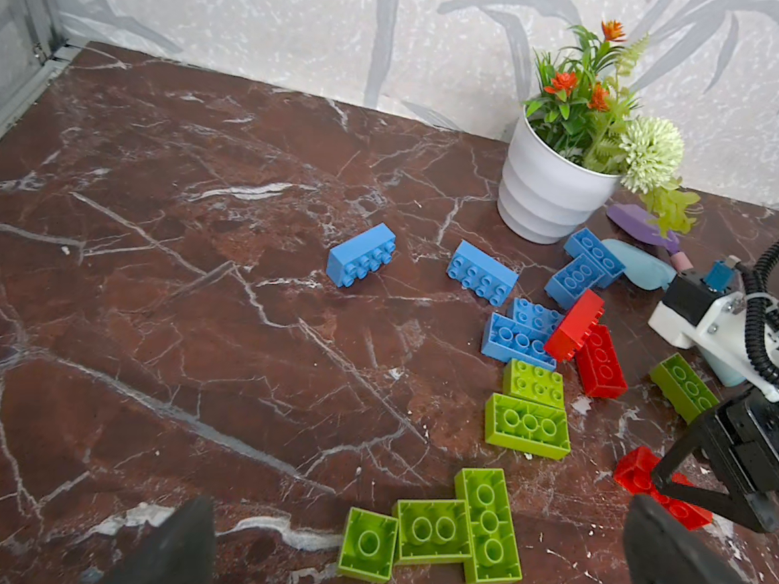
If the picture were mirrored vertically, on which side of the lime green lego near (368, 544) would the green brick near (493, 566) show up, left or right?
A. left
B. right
B
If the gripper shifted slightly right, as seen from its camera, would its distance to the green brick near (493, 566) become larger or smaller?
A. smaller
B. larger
A
